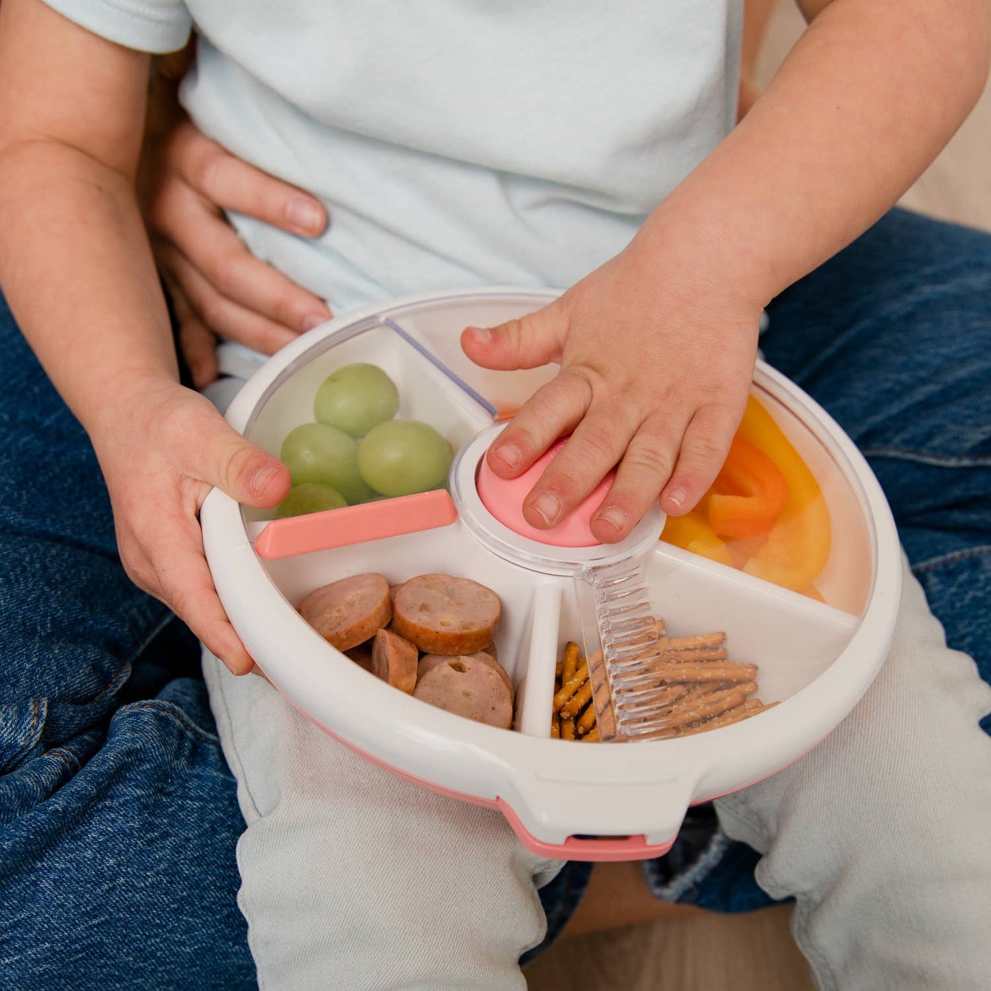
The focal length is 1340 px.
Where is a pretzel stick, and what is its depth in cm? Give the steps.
Position in the image: (710, 672)
Endpoints: (661, 674), (756, 671)
Apparent size = √((756 − 661)² + (674 − 671)²) = 95 px
Real size ≈ 2.9 cm
Depth = focal length × real size ÷ apparent size = 1340 × 2.9 ÷ 95 = 40.9 cm
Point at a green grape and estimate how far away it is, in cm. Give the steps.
Position in the image: (403, 458)
Endpoints: (358, 458), (452, 457)
Apparent size = √((452 − 358)² + (458 − 457)²) = 94 px
Real size ≈ 3.1 cm
Depth = focal length × real size ÷ apparent size = 1340 × 3.1 ÷ 94 = 44.2 cm
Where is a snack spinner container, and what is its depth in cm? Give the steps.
Position in the image: (542, 596)
Endpoints: (215, 492), (850, 705)
Apparent size = √((850 − 215)² + (705 − 492)²) = 670 px
Real size ≈ 20.7 cm
Depth = focal length × real size ÷ apparent size = 1340 × 20.7 ÷ 670 = 41.4 cm
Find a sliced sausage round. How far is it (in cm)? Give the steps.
Position in the image: (446, 614)
Endpoints: (393, 607), (498, 621)
Apparent size = √((498 − 393)² + (621 − 607)²) = 106 px
Real size ≈ 3.2 cm
Depth = focal length × real size ÷ apparent size = 1340 × 3.2 ÷ 106 = 40.5 cm
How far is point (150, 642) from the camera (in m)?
0.496
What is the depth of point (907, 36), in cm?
46.8
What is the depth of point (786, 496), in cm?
45.4
